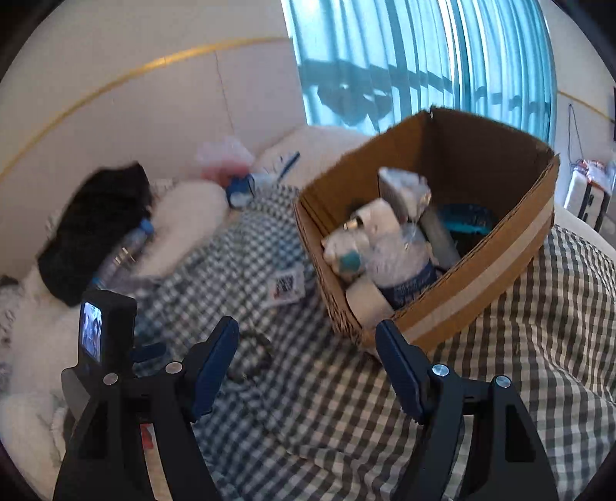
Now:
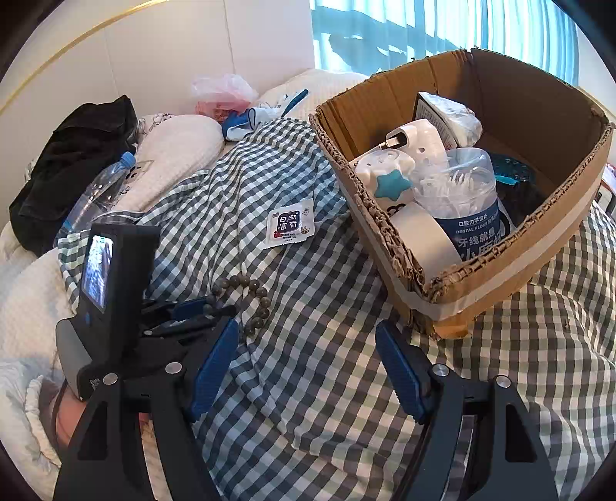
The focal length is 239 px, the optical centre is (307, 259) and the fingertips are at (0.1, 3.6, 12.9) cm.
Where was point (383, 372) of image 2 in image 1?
[356, 396]
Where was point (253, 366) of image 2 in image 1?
[259, 396]
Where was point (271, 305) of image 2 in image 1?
[273, 352]
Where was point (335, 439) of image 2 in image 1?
[320, 446]
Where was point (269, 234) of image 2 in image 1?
[270, 295]
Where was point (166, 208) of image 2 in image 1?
[184, 273]
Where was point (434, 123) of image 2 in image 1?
[390, 199]
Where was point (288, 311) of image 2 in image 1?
[286, 355]
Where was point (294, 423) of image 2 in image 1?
[289, 435]
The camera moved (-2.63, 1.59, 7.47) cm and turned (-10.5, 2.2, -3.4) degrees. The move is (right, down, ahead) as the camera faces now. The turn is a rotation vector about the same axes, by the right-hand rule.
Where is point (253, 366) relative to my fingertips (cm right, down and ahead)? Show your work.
Same point in image 1: (259, 396)
Lens distortion: too large to triangulate
Estimated depth: about 20.0 cm
Right of the camera: about -5.0 cm
Down from the camera: about 9.9 cm
From the fingertips = (right, down, depth) - fingertips = (-5.0, 9.9, 20.0) - (0.1, 3.6, 12.9) = (-5.1, 6.3, 7.1) cm
Between the fingers? no
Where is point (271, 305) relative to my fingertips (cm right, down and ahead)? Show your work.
Same point in image 1: (273, 352)
Lens distortion: small
With the camera's turn undone = (273, 352) rotated by (10.5, -2.2, 3.4) degrees = (262, 303)
Shift in x = 262 - 271 = -9 px, too small to triangulate
Estimated depth: about 23.9 cm
Right of the camera: about -3.6 cm
Down from the camera: about 4.8 cm
From the fingertips = (right, down, depth) - fingertips = (-3.6, 4.8, 23.9) - (0.1, 3.6, 12.9) = (-3.7, 1.2, 11.0) cm
Between the fingers? no
